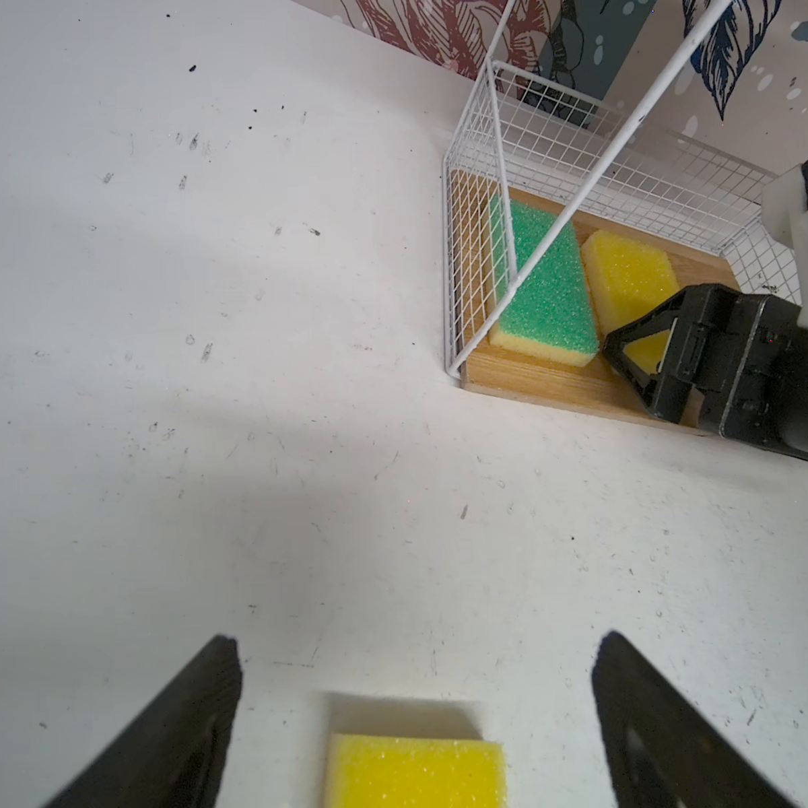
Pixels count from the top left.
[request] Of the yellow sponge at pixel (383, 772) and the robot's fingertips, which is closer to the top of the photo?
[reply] the robot's fingertips
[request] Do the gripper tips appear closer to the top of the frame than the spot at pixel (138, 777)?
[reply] yes
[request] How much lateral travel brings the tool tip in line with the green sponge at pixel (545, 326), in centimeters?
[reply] right 8.4cm
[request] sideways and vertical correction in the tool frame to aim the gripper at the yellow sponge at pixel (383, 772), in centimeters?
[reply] left 1.0cm, down 10.4cm
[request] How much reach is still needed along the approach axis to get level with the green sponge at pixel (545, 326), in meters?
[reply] 0.205m
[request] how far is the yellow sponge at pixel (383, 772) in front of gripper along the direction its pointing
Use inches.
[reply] 1.2in
